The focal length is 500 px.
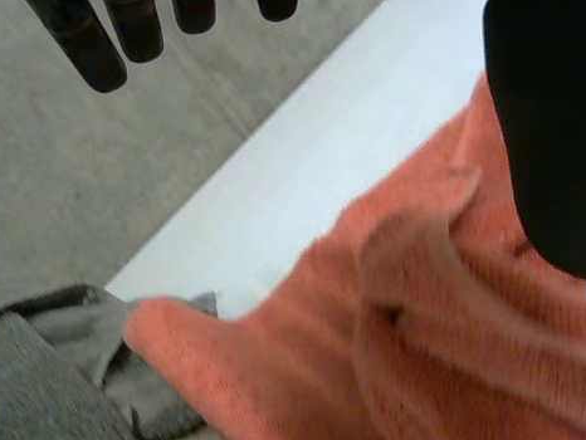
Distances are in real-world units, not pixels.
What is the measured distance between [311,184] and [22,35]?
342mm

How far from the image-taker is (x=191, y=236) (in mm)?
564

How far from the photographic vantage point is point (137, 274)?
0.579 m

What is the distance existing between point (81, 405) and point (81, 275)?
37.8cm

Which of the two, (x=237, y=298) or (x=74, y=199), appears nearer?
(x=237, y=298)

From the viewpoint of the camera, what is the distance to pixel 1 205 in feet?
1.758

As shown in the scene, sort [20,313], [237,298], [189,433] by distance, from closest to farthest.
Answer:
1. [189,433]
2. [20,313]
3. [237,298]

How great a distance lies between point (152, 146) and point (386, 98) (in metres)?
0.286

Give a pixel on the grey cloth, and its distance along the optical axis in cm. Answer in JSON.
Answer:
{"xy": [23, 414], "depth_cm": 24.1}

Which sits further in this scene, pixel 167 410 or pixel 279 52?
pixel 279 52

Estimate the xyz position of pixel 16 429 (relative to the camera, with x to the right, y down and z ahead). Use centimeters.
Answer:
(-13.2, 10.0, 23.6)

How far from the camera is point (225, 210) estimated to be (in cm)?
56.0

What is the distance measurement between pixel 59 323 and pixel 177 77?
0.355m

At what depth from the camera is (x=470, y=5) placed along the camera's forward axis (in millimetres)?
559

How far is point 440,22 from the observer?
0.574m

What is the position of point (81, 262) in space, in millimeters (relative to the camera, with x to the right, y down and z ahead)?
(-254, 50, 591)

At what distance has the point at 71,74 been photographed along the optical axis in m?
0.539

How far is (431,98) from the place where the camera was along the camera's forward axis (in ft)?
1.567
